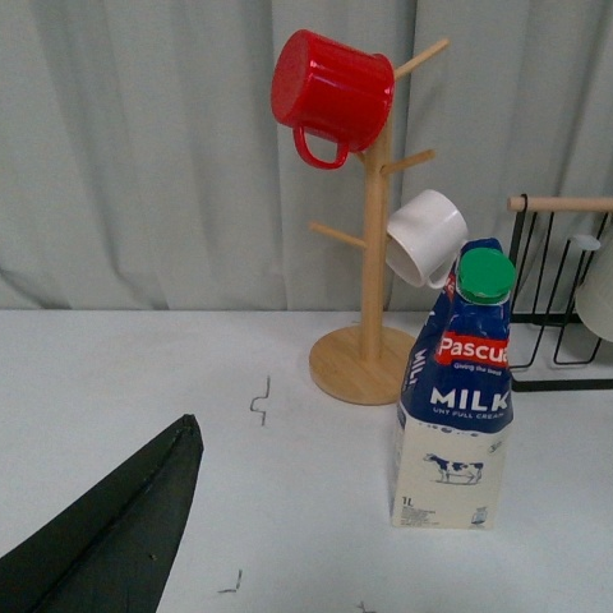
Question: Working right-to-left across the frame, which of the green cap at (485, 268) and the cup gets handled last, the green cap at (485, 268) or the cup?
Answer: the cup

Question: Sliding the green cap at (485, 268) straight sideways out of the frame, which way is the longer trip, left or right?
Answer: left

